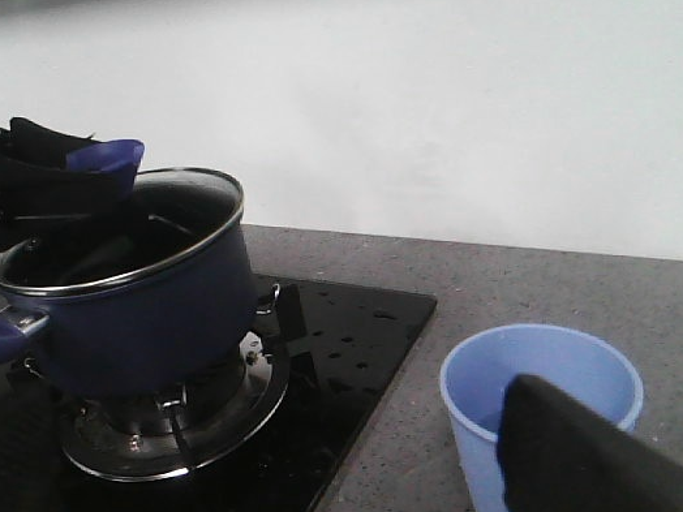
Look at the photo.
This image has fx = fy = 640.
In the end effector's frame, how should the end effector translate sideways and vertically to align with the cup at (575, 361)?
143 millimetres right / 89 millimetres down.
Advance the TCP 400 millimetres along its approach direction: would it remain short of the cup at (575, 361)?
No.
